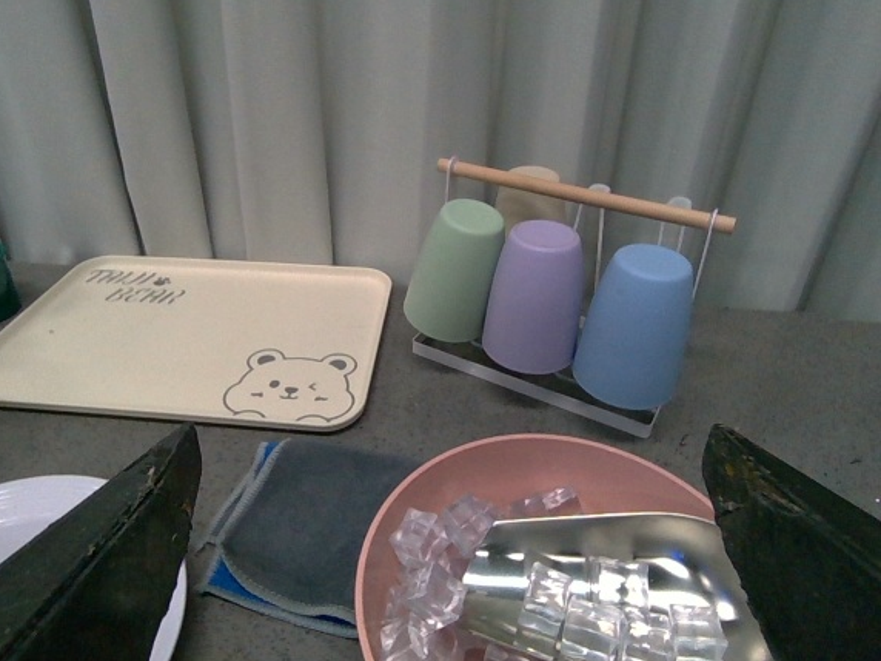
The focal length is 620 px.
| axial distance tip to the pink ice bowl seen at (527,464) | 7 inches. |
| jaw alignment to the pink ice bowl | 3 inches to the right, 8 inches down. |
